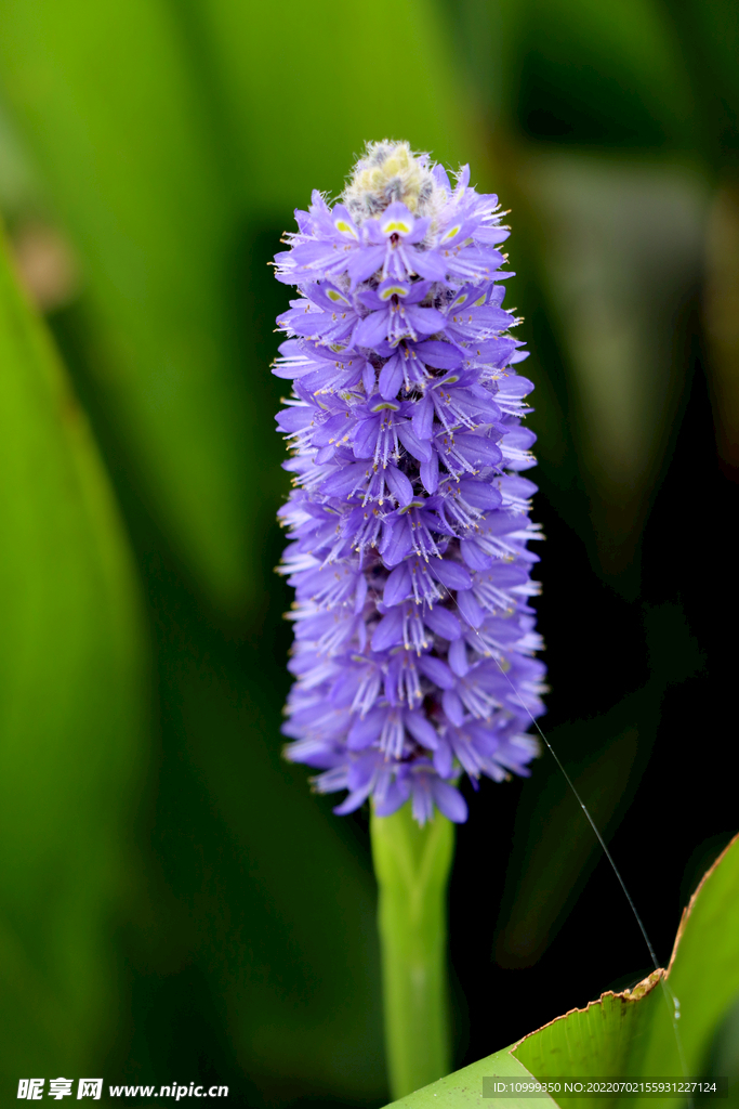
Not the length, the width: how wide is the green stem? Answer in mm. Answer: About 9 millimeters
